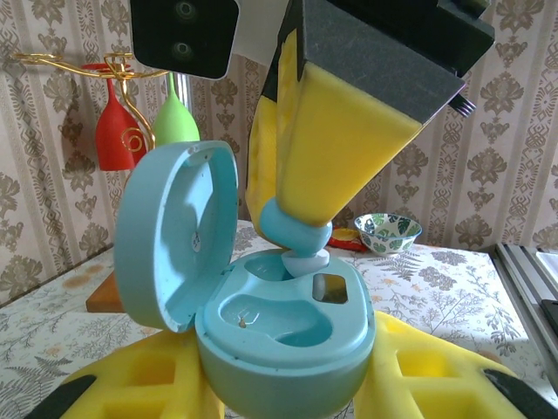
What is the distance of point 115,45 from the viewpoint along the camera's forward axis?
0.648 meters

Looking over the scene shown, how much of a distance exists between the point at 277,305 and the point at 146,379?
31 mm

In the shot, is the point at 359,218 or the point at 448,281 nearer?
the point at 448,281

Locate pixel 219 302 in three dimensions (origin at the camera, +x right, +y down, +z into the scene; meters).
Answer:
(-0.014, 0.021, 0.077)

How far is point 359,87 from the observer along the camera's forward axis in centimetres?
8.5

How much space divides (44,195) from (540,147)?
869mm

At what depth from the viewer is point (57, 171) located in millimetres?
567

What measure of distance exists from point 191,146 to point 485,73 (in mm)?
702

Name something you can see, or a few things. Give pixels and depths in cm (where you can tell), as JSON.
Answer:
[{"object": "earbud", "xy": [296, 234], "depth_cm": 9.5}, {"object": "patterned bowl", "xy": [388, 230]}, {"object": "teal charging case", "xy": [285, 327], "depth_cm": 7.4}]

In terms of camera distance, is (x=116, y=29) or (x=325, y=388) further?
(x=116, y=29)

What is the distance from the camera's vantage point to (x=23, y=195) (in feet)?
1.698

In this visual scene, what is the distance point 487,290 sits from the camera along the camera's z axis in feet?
1.748

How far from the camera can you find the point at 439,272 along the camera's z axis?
584 millimetres

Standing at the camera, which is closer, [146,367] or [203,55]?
[146,367]

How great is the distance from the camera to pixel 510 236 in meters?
0.678

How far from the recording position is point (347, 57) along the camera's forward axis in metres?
0.090

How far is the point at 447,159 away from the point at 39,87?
728 millimetres

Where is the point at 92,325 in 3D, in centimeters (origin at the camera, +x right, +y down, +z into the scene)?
(-25.4, 15.5, 45.3)
